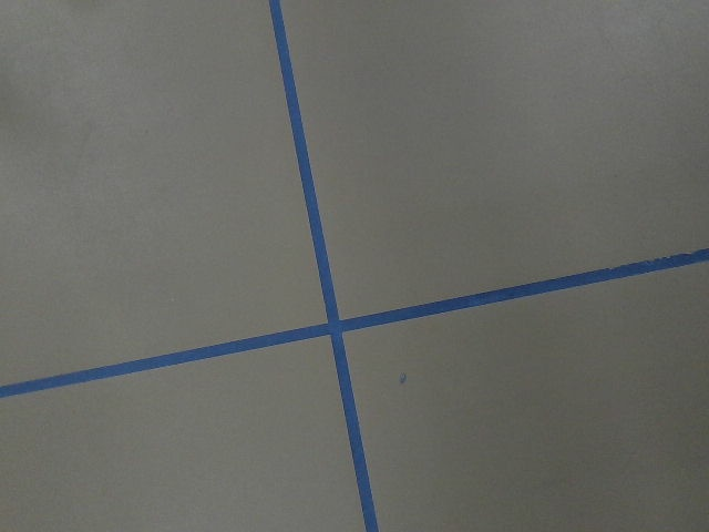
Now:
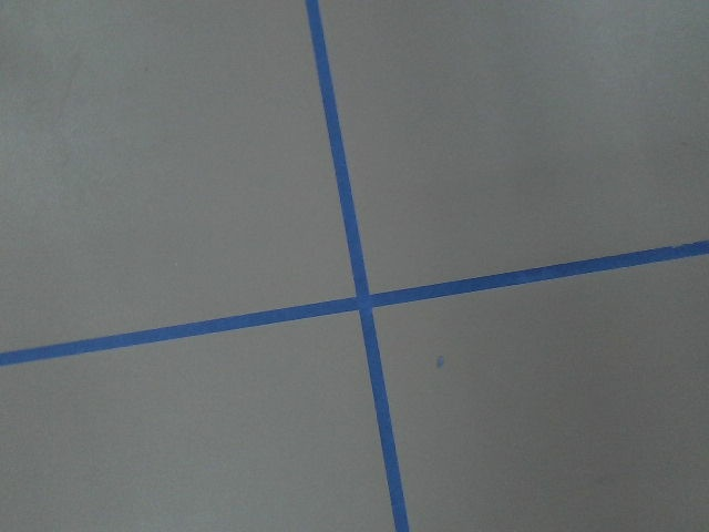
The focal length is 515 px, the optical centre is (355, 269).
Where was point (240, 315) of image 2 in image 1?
[228, 342]
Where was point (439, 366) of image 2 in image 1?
[402, 382]
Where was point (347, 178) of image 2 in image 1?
[317, 220]
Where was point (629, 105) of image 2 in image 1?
[563, 146]
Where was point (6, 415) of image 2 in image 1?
[28, 434]
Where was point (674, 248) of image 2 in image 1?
[609, 271]
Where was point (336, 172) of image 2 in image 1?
[308, 214]
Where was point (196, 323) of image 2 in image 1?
[190, 350]
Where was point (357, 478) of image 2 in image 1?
[332, 485]
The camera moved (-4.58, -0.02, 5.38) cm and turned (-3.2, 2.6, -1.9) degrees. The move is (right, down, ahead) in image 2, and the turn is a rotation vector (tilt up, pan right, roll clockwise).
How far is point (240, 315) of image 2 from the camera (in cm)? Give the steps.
Match in image 1: (228, 342)
Lens distortion: small
Without the rotation = (228, 342) rotated by (3.2, -2.6, 1.9) degrees = (202, 309)
Disparity in x = 202 - 240 = -38 px
Pixels from centre = 202 - 355 = -153 px
Depth = (focal length × move right - pixels from centre × move ahead) / disparity = (515 × (-4.58) - (-153) × 5.38) / (-38) = (-2358.7 - (-823.14)) / (-38) = -1535.56 / (-38) = 40.4 cm
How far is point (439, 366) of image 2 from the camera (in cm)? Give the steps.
Match in image 1: (402, 382)
Lens distortion: small
Without the rotation = (402, 382) rotated by (3.2, -2.6, 1.9) degrees = (375, 353)
Disparity in x = 375 - 439 = -64 px
Pixels from centre = 375 - 355 = 20 px
Depth = (focal length × move right - pixels from centre × move ahead) / disparity = (515 × (-4.58) - 20 × 5.38) / (-64) = (-2358.7 - 107.6) / (-64) = -2466.3 / (-64) = 38.5 cm
